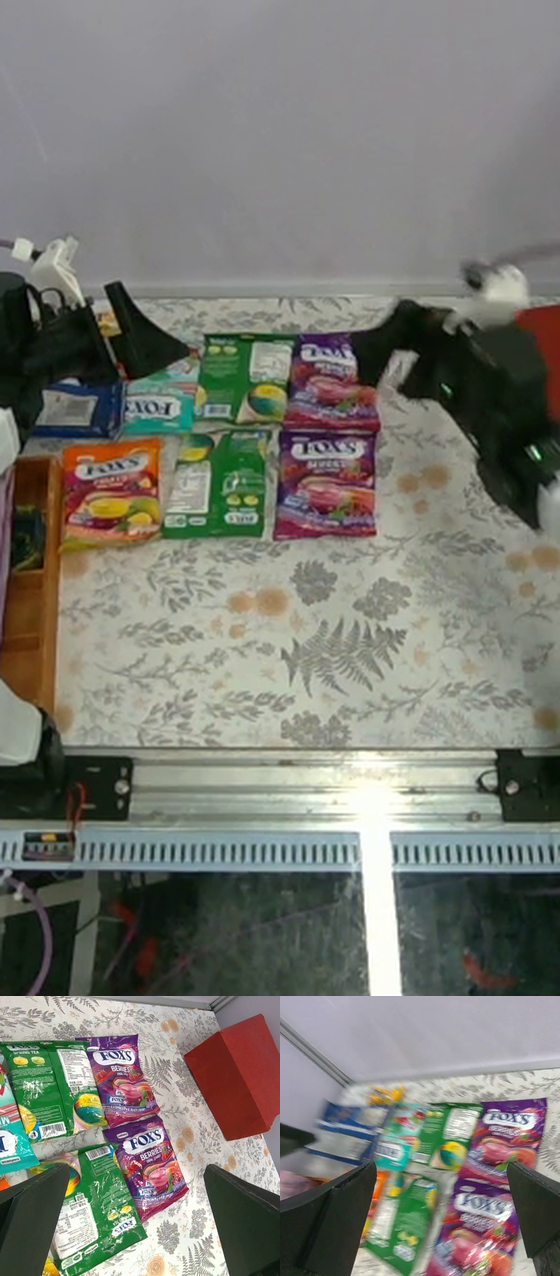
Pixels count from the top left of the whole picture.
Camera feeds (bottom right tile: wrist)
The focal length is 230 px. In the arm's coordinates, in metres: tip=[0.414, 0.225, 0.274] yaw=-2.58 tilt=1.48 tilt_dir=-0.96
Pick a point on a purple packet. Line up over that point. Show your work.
Purple packet: pixel (479, 1236)
Spot straight below the gripper: (521, 1237)
Gap right in the picture ≈ -0.061 m
Gap up in the picture ≈ 0.004 m
Picture right, in the arm's axes = (cos(yaw), sin(yaw)) = (cos(-2.58), sin(-2.58)) = (-0.846, -0.533)
Picture up, in the arm's axes = (-sin(yaw), cos(yaw)) = (0.533, -0.846)
Move = gap right × picture right + gap up × picture up = -0.061 × (-0.846, -0.533) + 0.004 × (0.533, -0.846) = (0.054, 0.029) m
Target = tip + move = (0.414, 0.225) + (0.054, 0.029) = (0.468, 0.254) m
Length of the move = √(0.054² + 0.029²) = 0.061 m
Already lined up (within 0.02 m)? 0.061 ≥ 0.02, so no
